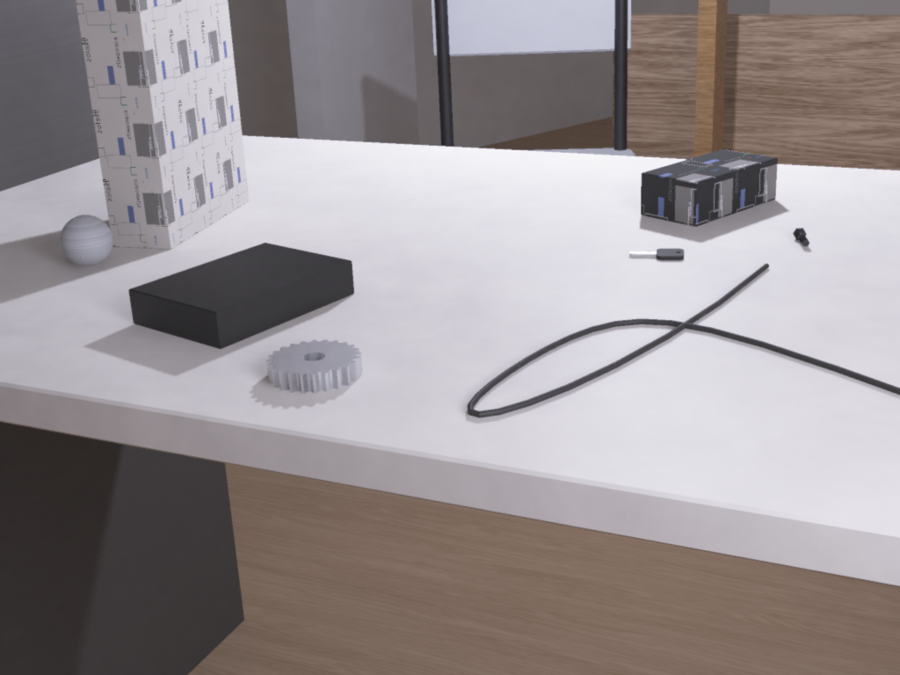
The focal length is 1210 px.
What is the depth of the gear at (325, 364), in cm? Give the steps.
True span: about 6.0 cm
Edge pixels: (267, 370), (361, 362)
Span in pixels = sqrt((361 - 267)^2 + (370 - 362)^2) = 94 px
Distance = focal length * true span / span in pixels = 1210 * 6.0 / 94 = 77.2 cm
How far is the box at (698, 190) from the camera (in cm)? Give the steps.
True span: about 13.5 cm
Edge pixels: (640, 207), (776, 168)
Span in pixels = sqrt((776 - 640)^2 + (207 - 168)^2) = 141 px
Distance = focal length * true span / span in pixels = 1210 * 13.5 / 141 = 115.9 cm
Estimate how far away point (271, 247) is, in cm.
96.1
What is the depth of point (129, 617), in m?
1.586
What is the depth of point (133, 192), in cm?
105.4
